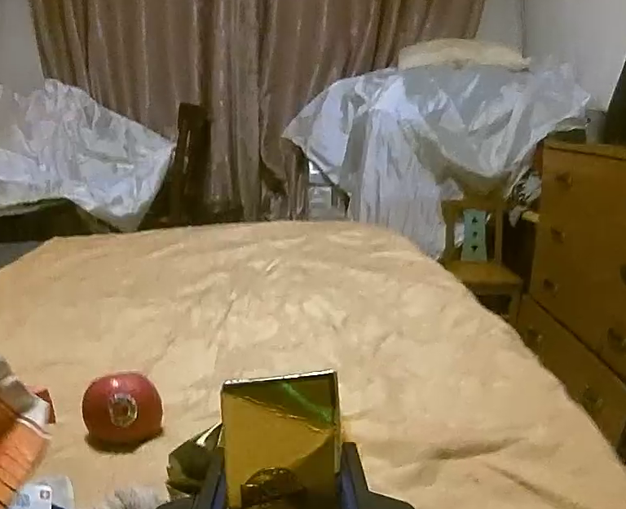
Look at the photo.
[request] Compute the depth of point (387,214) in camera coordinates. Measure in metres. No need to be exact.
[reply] approx. 1.96 metres
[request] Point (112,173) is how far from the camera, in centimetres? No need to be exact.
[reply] approx. 209 centimetres
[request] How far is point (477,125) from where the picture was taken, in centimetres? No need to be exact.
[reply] approx. 190 centimetres
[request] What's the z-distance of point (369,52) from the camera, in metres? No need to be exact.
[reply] approx. 2.49 metres
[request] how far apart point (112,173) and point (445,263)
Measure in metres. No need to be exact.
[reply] approx. 1.48 metres
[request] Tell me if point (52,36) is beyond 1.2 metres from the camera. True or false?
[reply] true
